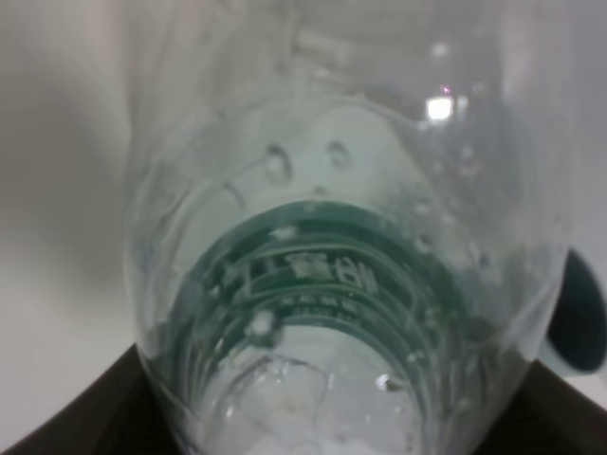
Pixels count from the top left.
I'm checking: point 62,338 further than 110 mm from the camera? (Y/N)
Y
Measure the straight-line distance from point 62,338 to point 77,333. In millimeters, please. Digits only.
6
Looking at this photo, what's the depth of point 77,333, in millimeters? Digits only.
236
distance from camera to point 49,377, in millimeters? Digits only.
227
